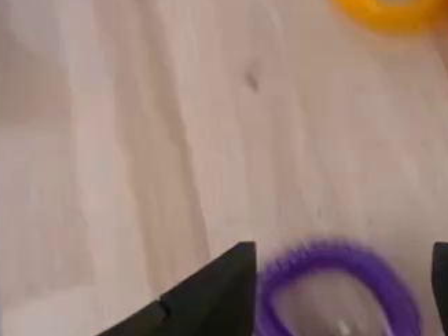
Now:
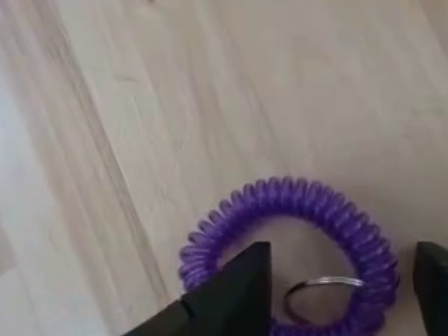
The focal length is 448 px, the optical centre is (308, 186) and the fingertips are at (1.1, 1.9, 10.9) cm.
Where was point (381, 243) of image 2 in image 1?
[411, 302]
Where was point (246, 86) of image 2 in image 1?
[318, 159]
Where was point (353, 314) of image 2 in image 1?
out of view
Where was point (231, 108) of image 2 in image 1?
[304, 174]
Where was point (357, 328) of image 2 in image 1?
out of view
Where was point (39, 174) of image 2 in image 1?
[130, 207]
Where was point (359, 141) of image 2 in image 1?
[402, 212]
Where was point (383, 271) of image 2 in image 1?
[409, 325]
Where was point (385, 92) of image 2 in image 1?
[427, 180]
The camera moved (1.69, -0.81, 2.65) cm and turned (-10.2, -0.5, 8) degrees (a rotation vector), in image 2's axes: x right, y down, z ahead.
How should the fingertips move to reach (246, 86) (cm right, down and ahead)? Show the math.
Match in image 1: (318, 159)
Lens distortion: small
Without the rotation = (318, 159) rotated by (10.2, 0.5, -8) degrees = (313, 76)
Shift in x = 313 - 246 = 67 px
Pixels from centre = 313 - 308 = 5 px
Depth = (focal length * move right - pixels from centre * move ahead) / shift = (448 * 1.69 - 5 * 2.65) / 67 = (757.12 - 13.25) / 67 = 743.87 / 67 = 11.1 cm
Right of the camera = (x - centre x) * depth / focal length = (246 - 308) * 11.1 / 448 = -1.5 cm
Down from the camera = (y - centre y) * depth / focal length = (86 - 186) * 11.1 / 448 = -2.5 cm
From the fingertips = (right, down, depth) - fingertips = (-1.5, -2.5, 11.1) - (1.1, 1.9, 10.9) = (-2.6, -4.4, 0.2) cm
Would closing now pinch that exact spot? no
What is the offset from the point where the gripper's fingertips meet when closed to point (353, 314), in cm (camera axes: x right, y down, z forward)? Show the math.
Match in image 1: out of view, so can't triangulate
Estimated depth ~ 9.8 cm
Right of the camera = (x - centre x) * depth / focal length = (353 - 308) * 9.8 / 448 = 1.0 cm
Down from the camera = (y - centre y) * depth / focal length = (314 - 186) * 9.8 / 448 = 2.8 cm
From the fingertips = (right, down, depth) - fingertips = (1.0, 2.8, 9.8) - (1.1, 1.9, 10.9) = (-0.1, 0.9, -1.1) cm
Would closing now pinch that exact spot? yes
